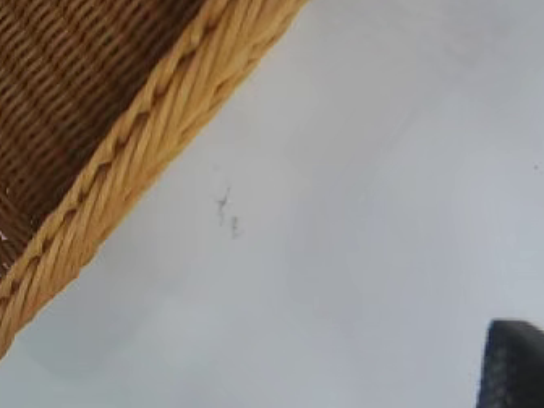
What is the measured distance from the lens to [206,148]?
1.035ft

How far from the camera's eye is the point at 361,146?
11.04 inches

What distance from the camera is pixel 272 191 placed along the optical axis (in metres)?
0.303

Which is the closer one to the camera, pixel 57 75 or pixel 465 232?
pixel 465 232

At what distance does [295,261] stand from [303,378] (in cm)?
4.3

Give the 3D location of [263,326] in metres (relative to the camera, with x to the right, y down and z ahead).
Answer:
(-0.004, 0.046, 0.315)

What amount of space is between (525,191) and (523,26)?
49 millimetres

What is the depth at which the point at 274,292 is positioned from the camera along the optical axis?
1.015ft

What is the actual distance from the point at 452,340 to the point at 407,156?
0.061 metres

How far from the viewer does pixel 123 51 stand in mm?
316

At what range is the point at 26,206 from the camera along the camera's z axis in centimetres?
35.8

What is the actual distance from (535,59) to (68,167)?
0.189m

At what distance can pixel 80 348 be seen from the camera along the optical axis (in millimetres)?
373

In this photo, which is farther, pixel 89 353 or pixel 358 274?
pixel 89 353

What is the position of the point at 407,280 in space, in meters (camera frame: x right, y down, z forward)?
(0.044, 0.025, 0.280)

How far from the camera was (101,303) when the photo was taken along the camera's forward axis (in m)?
0.360

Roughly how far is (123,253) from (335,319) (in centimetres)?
10.0

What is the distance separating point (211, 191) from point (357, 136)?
0.066m

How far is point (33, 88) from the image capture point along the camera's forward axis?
1.127 ft

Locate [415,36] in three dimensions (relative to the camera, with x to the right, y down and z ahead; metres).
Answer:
(0.045, -0.053, 0.265)
